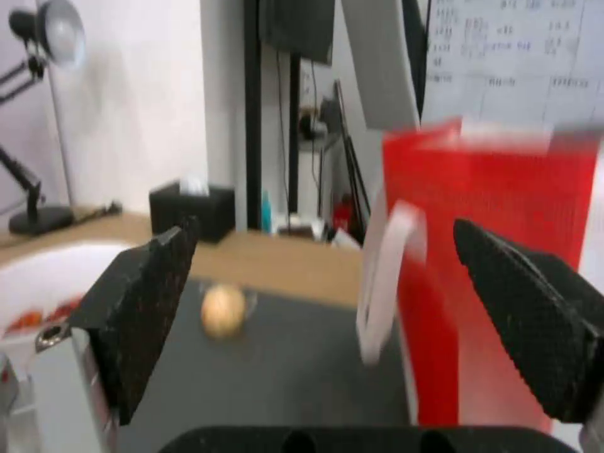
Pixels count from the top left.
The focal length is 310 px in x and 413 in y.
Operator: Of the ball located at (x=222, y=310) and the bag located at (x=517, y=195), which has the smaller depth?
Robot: the bag
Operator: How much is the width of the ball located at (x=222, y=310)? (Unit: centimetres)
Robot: 7.6 centimetres
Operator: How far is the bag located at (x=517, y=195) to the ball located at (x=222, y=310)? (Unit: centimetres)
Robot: 44.1 centimetres
